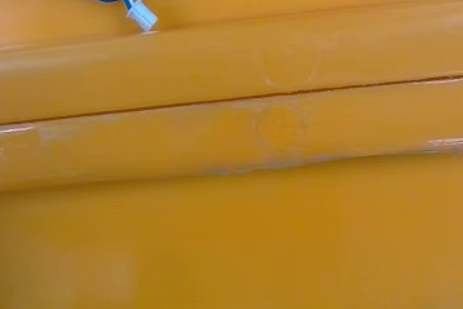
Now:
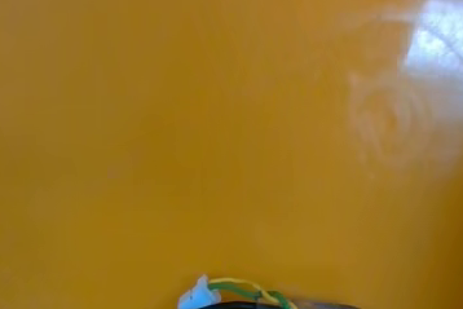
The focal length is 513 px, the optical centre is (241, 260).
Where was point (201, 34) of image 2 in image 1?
[456, 253]
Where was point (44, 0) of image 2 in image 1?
[378, 258]
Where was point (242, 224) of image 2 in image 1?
out of view
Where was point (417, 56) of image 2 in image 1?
out of view
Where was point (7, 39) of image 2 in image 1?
[362, 279]
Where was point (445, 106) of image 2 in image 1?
out of view
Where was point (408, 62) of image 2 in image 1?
out of view
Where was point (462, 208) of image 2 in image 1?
out of view
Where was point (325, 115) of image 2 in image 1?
out of view
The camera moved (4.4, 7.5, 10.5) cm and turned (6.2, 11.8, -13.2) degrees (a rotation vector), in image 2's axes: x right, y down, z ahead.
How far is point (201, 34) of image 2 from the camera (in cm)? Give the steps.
In image 1: (456, 253)
Lens distortion: small
With the camera's turn undone = (456, 253) rotated by (-6.2, -11.8, 13.2) degrees = (332, 342)
Parallax in y = 342 - 34 = 308 px
Pixels from centre = 342 - 260 = 82 px
Depth = (focal length * move down - pixels from centre * move ahead) / parallax = (513 * 7.5 - 82 * 10.5) / 308 = (3847.5 - 861) / 308 = 2986.5 / 308 = 9.7 cm
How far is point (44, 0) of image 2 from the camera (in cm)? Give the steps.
In image 1: (378, 258)
Lens distortion: small
With the camera's turn undone = (378, 258) rotated by (-6.2, -11.8, 13.2) degrees = (261, 331)
Parallax in y = 331 - 0 = 331 px
Pixels from centre = 331 - 260 = 71 px
Depth = (focal length * move down - pixels from centre * move ahead) / parallax = (513 * 7.5 - 71 * 10.5) / 331 = (3847.5 - 745.5) / 331 = 3102 / 331 = 9.4 cm
